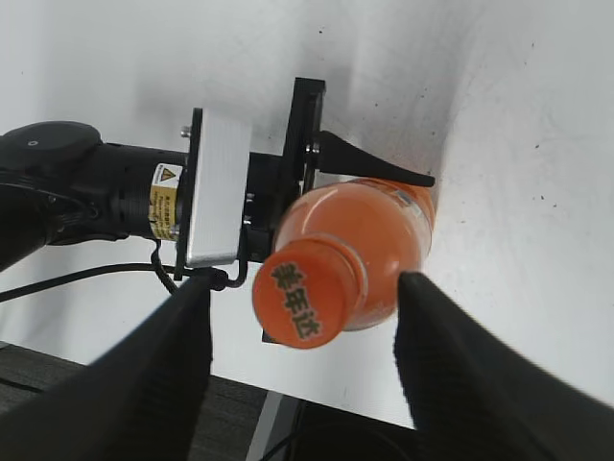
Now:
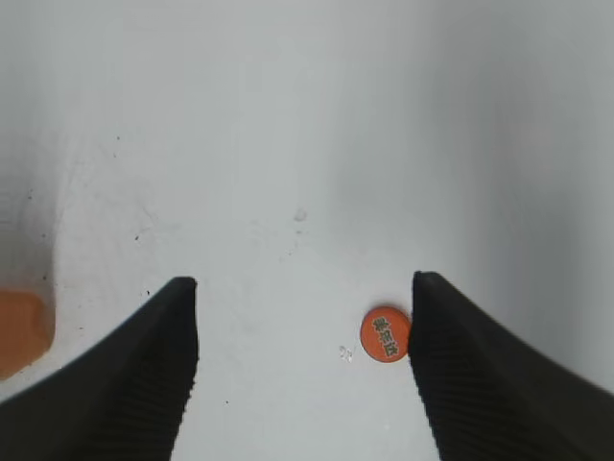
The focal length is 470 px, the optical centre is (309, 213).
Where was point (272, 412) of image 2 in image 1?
out of view
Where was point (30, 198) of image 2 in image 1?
[423, 97]
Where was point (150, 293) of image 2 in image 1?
[541, 197]
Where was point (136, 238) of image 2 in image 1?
[536, 147]
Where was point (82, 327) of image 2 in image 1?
[461, 221]
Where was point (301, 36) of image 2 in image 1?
out of view
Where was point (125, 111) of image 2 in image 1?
[547, 18]
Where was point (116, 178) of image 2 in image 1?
[524, 84]
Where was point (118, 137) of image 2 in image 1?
[534, 44]
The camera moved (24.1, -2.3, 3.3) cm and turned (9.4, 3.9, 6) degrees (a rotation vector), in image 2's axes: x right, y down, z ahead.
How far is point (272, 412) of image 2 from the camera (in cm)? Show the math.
Same point in image 1: out of view, so can't triangulate
Depth by eye ≈ 28.7 cm
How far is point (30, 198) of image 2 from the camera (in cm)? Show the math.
Same point in image 1: (423, 97)
Lens distortion: small
Without the rotation = (423, 97) rotated by (-9.4, -3.9, -6) degrees = (379, 168)
Disparity in x = 379 - 30 = 349 px
Pixels from centre = 379 - 309 = 70 px
Depth = (focal length · move right - pixels from centre · move ahead) / disparity = (470 · 24.1 - 70 · 3.3) / 349 = (11327 - 231) / 349 = 11096 / 349 = 31.8 cm
